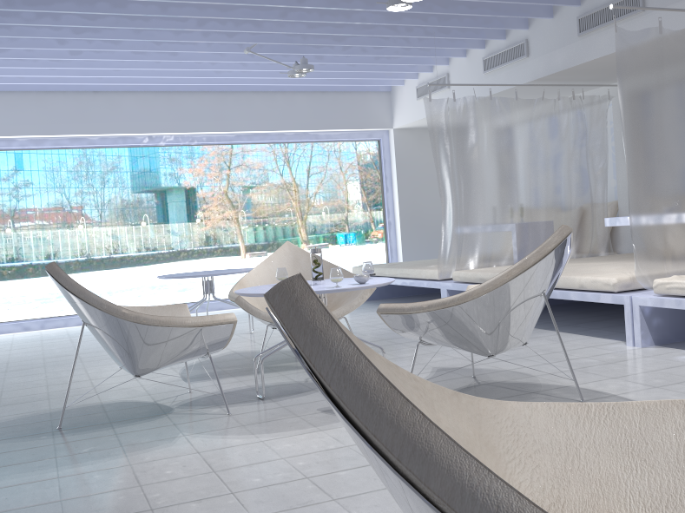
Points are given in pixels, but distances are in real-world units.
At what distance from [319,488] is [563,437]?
4.33 feet

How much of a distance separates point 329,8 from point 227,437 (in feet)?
12.0

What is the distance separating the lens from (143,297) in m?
10.1

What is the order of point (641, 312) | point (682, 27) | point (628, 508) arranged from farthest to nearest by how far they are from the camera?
point (682, 27)
point (641, 312)
point (628, 508)

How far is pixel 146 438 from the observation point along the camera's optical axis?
3205mm

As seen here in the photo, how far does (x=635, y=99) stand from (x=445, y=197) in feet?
7.58

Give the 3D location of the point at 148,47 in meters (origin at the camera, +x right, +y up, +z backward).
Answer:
(-1.66, 1.78, -6.59)

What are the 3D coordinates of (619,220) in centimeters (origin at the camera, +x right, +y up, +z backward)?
(203, 27, -562)

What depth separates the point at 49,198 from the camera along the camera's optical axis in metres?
9.63

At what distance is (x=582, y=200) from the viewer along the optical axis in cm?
702

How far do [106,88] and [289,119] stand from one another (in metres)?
2.04

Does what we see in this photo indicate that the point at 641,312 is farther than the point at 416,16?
No

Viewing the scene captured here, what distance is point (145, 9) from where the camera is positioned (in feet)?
18.2

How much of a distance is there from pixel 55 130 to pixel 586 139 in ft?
17.3

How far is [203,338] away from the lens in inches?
135

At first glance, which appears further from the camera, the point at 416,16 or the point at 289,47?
the point at 289,47

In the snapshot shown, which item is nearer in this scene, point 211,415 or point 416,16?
point 211,415

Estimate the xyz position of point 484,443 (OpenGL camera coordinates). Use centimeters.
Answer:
(22, -29, -118)

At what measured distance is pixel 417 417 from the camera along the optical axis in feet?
2.19

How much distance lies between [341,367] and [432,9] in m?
5.73

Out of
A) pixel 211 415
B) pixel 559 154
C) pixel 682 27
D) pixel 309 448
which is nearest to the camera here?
pixel 309 448

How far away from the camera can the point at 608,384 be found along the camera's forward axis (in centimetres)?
356

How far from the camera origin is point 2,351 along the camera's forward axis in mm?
6528
